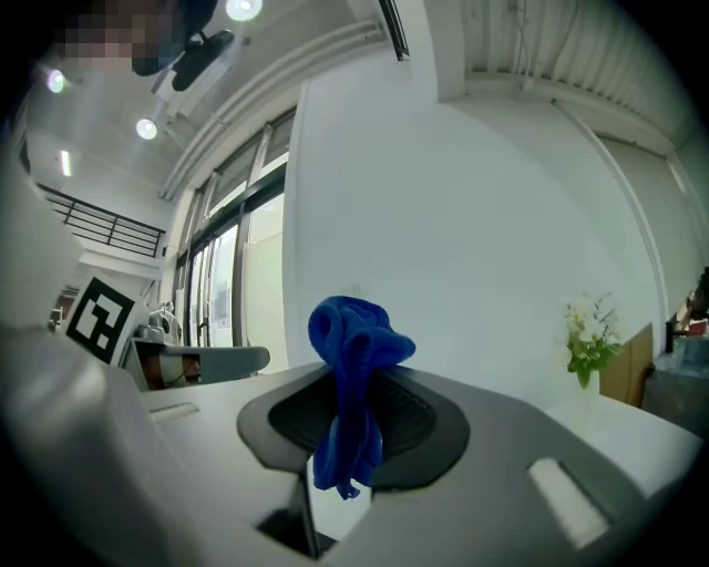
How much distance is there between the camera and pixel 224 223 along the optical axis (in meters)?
1.840

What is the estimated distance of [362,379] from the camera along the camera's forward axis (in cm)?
8.8

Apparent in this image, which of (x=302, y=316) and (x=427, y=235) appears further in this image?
(x=302, y=316)

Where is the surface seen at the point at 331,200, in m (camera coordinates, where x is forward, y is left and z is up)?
(0.851, 0.141, 0.418)

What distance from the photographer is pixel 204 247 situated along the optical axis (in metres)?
2.013

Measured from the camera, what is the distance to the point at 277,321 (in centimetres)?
127.8

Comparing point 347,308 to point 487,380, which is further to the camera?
point 487,380

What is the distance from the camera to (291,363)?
0.739 m

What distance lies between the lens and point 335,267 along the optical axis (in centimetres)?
77.1

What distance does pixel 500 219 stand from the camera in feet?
1.810

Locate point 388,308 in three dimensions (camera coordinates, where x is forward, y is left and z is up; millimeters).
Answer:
(654, -121, -120)

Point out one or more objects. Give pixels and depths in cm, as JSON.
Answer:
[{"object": "blue cloth", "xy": [348, 333], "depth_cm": 9.5}]

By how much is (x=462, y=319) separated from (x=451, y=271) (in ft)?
0.603

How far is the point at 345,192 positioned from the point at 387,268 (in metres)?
0.483

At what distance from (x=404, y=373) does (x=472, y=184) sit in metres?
0.869

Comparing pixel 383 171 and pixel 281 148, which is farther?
pixel 281 148

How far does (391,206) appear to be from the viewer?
0.727m

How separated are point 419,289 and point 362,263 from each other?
0.864 feet
